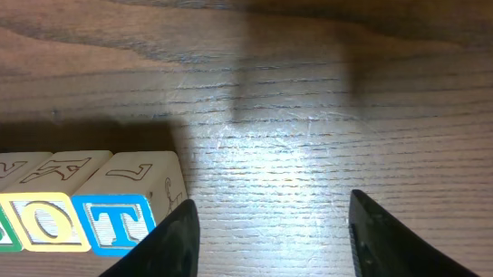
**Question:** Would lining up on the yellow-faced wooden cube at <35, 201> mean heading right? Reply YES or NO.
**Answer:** NO.

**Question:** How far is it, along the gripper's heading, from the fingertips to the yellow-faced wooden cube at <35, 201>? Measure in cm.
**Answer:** Ignoring sideways offset, the yellow-faced wooden cube at <35, 201> is ahead of the fingertips along the approach axis by 1.3 cm.

